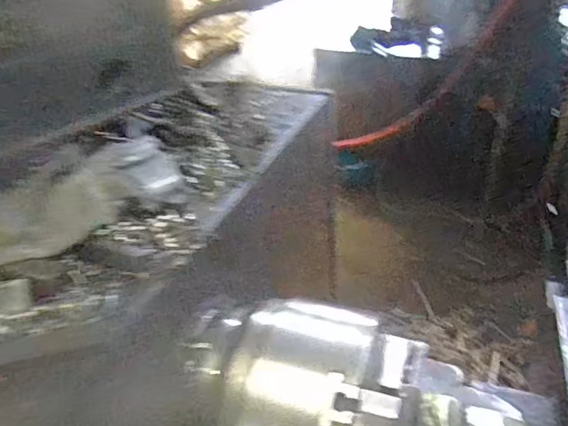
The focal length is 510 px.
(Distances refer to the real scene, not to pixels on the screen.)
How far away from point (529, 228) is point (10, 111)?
215.7 centimetres

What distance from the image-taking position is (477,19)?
2.188 meters

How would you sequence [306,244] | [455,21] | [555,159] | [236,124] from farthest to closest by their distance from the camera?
[455,21]
[555,159]
[306,244]
[236,124]

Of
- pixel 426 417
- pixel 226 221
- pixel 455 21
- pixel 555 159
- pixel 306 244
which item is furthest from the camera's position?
pixel 455 21

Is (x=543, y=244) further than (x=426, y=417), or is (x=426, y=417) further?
(x=543, y=244)

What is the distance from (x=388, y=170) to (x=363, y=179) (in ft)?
0.444

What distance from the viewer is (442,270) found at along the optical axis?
2.164m

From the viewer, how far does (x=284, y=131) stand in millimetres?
747

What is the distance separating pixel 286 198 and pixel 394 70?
1.815 m

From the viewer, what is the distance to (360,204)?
2.401 metres

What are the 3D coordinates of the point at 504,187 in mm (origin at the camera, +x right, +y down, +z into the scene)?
(979, -115, 2172)

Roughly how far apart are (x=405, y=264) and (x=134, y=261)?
6.229 feet

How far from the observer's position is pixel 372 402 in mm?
437

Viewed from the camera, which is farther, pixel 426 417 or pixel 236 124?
pixel 236 124

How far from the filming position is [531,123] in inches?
81.37

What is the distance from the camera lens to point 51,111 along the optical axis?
508 millimetres

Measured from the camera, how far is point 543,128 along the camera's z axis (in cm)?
203.8

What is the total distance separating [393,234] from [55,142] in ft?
6.293

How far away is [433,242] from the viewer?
2225 millimetres

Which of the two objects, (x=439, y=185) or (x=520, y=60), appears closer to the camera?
(x=520, y=60)

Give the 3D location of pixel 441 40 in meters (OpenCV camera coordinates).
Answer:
(0.752, -0.819, 2.320)

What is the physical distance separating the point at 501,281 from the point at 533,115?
714mm
